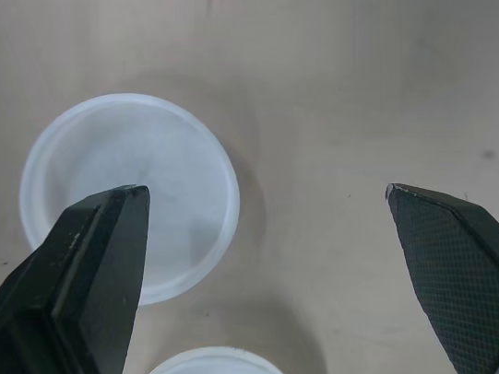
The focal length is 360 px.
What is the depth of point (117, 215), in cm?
7.5
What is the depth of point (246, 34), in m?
0.121
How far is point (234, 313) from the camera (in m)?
0.128
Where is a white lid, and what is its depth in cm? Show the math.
Pixel: (114, 140)
Opposite edges: (36, 141), (229, 242)
Span in pixels = sqrt((229 - 36)**2 + (242 - 141)**2) = 218 px
Real span ~ 7.3 cm
Depth = focal length * real span / span in pixels = 360 * 7.3 / 218 = 12.1 cm
